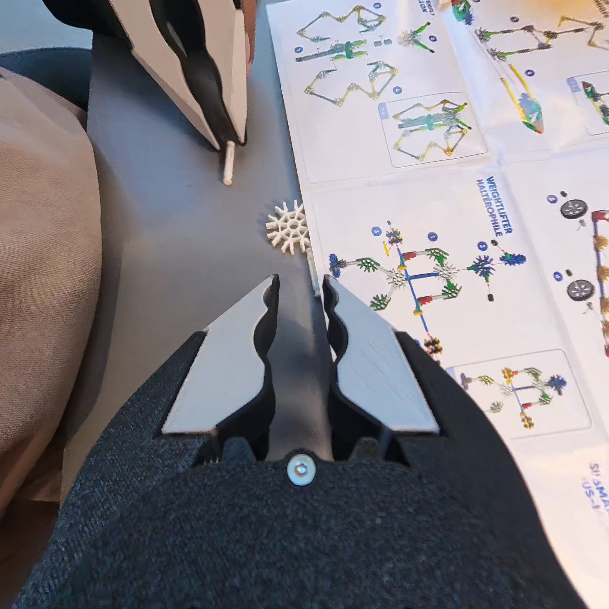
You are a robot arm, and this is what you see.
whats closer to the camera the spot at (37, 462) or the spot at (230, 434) That would be the spot at (230, 434).
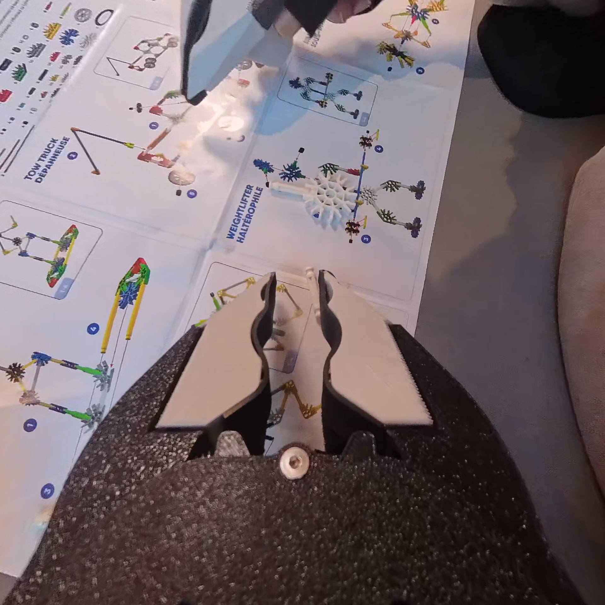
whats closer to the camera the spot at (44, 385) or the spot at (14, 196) That would be the spot at (44, 385).
